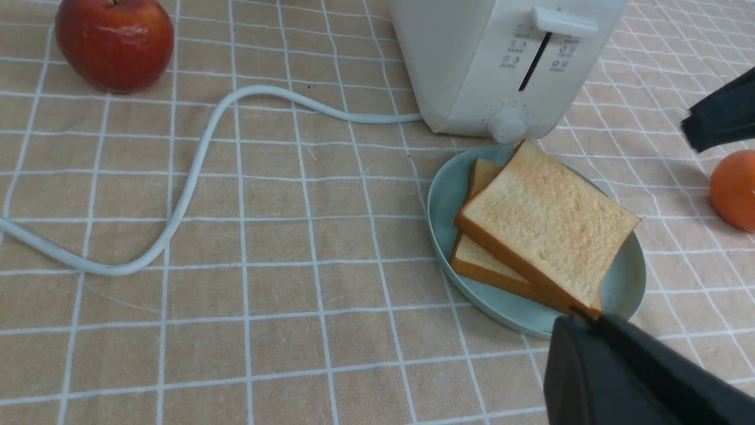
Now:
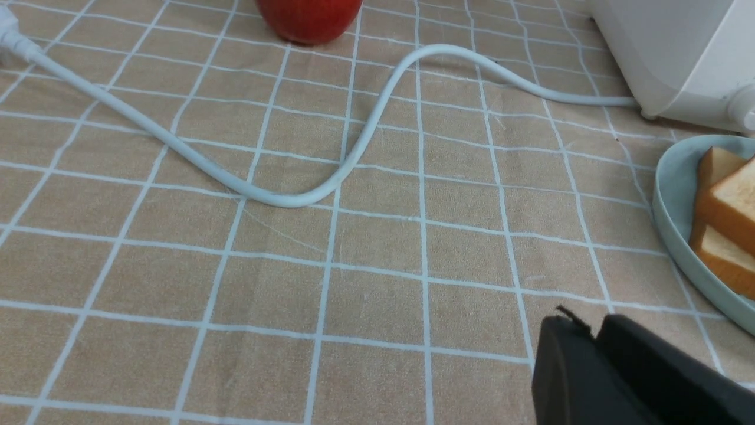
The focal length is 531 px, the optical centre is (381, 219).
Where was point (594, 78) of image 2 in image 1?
[394, 93]
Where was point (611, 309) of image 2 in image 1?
[391, 314]
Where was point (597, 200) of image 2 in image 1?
[387, 219]
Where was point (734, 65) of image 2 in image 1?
[486, 98]
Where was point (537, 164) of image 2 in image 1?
[342, 191]
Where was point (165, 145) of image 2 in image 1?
[2, 231]
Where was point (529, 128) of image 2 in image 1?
[337, 154]
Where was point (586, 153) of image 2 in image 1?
[381, 173]
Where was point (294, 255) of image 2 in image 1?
[133, 319]
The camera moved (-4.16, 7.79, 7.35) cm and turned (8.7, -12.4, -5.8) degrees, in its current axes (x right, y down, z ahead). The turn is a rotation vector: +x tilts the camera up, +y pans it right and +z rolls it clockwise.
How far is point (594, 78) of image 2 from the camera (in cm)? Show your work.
Same point in image 1: (394, 93)
Lens distortion: small
With the camera's turn undone = (394, 93) rotated by (-8.7, 12.4, 5.8) degrees = (519, 181)
Parallax in y = 181 − 78 = 103 px
Pixels from centre = 181 − 219 = -38 px
Depth = (focal length × move down − pixels from centre × move ahead) ÷ parallax = (531 × 7.79 − (-38) × 7.35) ÷ 103 = (4136.49 − (-279.3)) ÷ 103 = 4415.79 ÷ 103 = 42.9 cm
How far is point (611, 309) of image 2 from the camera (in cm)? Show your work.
Same point in image 1: (391, 314)
Lens distortion: small
With the camera's turn undone = (391, 314) rotated by (-8.7, 12.4, 5.8) degrees = (496, 411)
Parallax in x = 496 − 611 = -115 px
Pixels from centre = 496 − 381 = 115 px
Depth = (focal length × move right − pixels from centre × move ahead) ÷ parallax = (531 × (-4.16) − 115 × 7.35) ÷ (-115) = (-2208.96 − 845.25) ÷ (-115) = -3054.21 ÷ (-115) = 26.6 cm
